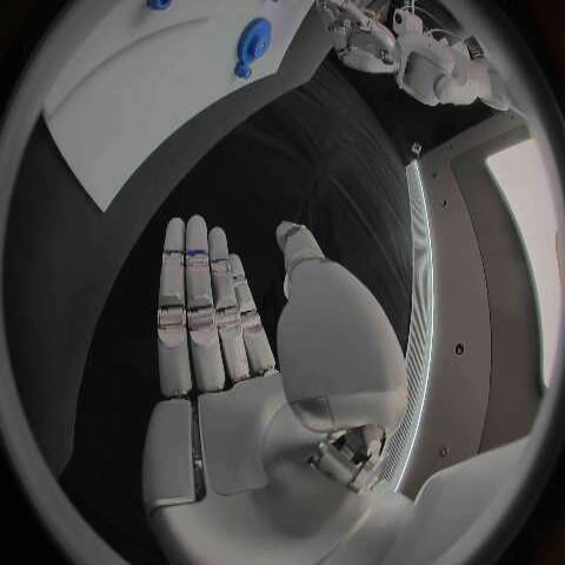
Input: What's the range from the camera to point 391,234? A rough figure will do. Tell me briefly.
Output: 1128 mm or so.
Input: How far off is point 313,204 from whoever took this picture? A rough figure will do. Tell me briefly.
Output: 739 mm, roughly.
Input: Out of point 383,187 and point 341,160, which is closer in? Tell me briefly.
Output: Looks like point 341,160.
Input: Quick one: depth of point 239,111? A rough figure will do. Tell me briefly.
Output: Close to 266 mm.
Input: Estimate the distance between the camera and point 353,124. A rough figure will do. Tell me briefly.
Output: Looks like 1212 mm.
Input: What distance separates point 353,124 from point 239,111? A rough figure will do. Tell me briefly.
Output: That's roughly 1624 mm.
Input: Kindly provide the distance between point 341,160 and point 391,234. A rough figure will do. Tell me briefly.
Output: It comes to 657 mm.
